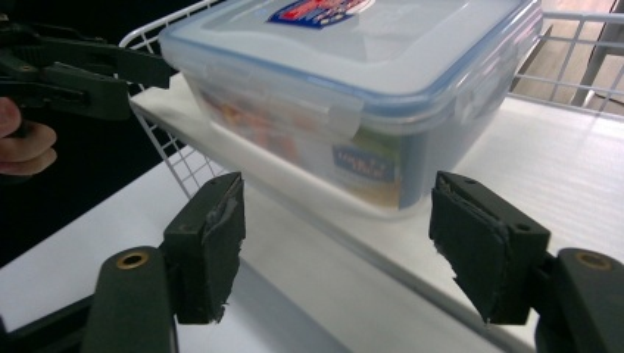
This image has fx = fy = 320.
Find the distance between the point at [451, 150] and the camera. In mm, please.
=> 154 mm
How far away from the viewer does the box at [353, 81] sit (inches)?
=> 5 in
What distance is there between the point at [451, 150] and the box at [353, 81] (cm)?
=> 7 cm
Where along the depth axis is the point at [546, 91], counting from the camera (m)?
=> 1.54 m
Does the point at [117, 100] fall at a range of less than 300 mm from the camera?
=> Yes
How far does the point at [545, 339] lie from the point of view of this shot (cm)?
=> 6 cm
